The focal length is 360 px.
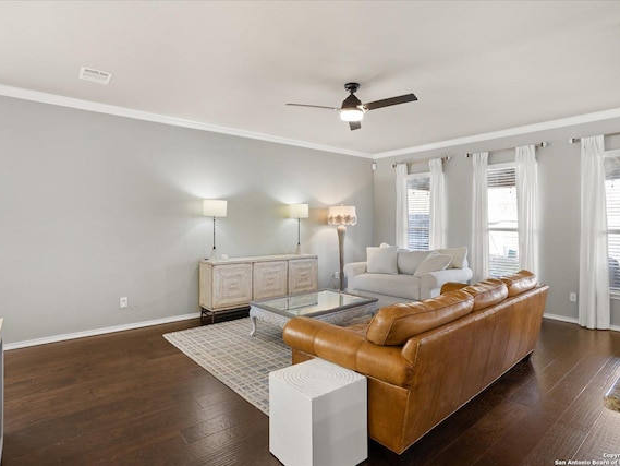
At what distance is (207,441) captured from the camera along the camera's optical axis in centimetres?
212

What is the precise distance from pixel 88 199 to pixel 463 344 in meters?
4.10

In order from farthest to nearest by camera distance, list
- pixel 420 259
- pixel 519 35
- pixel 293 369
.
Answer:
1. pixel 420 259
2. pixel 519 35
3. pixel 293 369

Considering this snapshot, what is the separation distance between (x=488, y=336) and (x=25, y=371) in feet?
12.4

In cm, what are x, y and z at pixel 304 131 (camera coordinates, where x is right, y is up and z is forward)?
(-9, 153, 538)

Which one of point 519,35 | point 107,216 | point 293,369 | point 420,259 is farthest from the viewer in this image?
point 420,259

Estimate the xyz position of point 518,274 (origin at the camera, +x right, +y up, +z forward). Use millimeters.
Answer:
(1841, -367, 3201)

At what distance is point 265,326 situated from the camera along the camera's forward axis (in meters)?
4.47

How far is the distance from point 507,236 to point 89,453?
5.58 meters

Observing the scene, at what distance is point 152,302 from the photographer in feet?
14.8

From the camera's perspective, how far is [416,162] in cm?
654

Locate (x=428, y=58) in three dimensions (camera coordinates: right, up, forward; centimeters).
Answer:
(100, 147, 304)

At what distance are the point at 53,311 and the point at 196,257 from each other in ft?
5.66

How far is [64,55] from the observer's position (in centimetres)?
288

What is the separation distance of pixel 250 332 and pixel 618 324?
4.50 m

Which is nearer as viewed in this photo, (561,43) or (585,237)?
(561,43)

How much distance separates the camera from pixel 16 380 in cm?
288

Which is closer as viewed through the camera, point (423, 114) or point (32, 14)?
point (32, 14)

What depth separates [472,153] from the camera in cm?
578

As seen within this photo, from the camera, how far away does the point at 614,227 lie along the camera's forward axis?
4513 mm

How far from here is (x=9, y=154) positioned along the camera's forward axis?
3.57 metres

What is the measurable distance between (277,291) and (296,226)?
1.36 m

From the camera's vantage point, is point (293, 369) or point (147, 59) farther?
point (147, 59)
